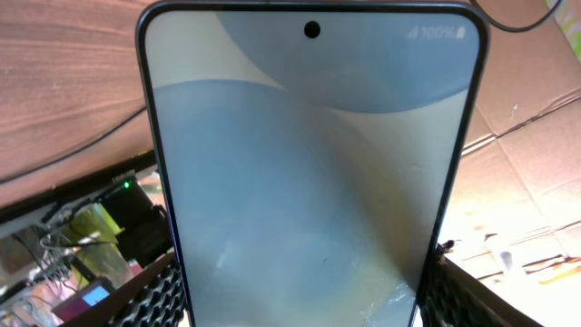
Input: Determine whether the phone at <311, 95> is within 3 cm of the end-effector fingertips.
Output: No
